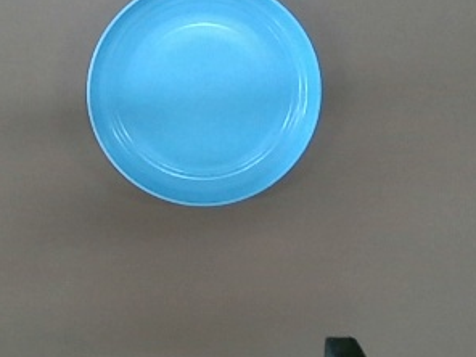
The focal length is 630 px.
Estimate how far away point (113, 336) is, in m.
0.598
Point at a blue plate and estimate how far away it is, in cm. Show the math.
Pixel: (203, 92)
Endpoints: (86, 92), (320, 92)
Span in pixels = 320 - 86 = 234 px
Actual span ≈ 19.7 cm
Distance = focal length * actual span / span in pixels = 630 * 19.7 / 234 = 53.0 cm
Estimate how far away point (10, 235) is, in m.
0.574
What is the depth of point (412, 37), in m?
0.538
